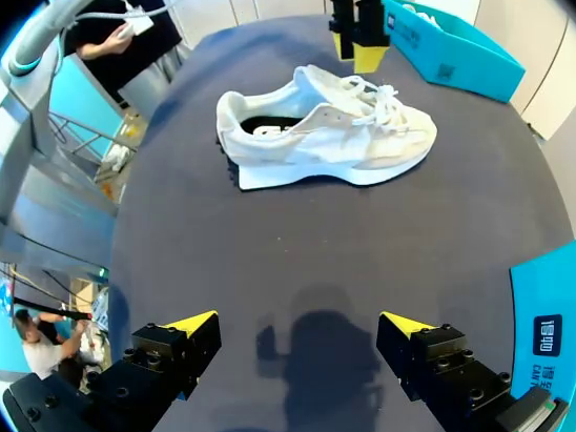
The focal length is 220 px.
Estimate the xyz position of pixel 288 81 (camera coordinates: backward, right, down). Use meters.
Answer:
(-0.393, -0.002, -0.275)

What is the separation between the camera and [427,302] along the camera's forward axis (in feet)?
0.676

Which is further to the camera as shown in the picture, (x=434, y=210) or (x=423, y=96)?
(x=423, y=96)

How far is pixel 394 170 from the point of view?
0.854 feet

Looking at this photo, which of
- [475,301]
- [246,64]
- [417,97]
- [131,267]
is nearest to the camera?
[475,301]

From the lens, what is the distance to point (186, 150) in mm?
355

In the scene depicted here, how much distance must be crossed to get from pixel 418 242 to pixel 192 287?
0.291m

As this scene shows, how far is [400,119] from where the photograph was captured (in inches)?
8.87

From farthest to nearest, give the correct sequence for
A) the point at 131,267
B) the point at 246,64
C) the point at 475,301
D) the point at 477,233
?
1. the point at 246,64
2. the point at 131,267
3. the point at 477,233
4. the point at 475,301

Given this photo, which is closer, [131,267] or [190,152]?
[131,267]

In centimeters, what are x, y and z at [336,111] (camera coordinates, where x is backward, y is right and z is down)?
(-19.4, 4.6, -10.2)

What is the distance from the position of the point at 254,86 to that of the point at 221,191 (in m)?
0.254

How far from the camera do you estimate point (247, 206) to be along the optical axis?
289 mm

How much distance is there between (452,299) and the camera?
0.200 m

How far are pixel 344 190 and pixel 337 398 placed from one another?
255 mm

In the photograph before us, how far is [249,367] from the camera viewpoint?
209mm

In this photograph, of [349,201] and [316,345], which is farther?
[349,201]

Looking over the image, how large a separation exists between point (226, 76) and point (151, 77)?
522 millimetres

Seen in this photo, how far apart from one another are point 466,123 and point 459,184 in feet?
0.554

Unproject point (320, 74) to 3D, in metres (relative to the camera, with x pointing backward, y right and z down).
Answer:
(-0.216, 0.034, -0.165)

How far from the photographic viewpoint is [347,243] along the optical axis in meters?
0.250

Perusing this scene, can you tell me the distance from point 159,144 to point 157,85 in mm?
591

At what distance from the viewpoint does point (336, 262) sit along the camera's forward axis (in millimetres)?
243
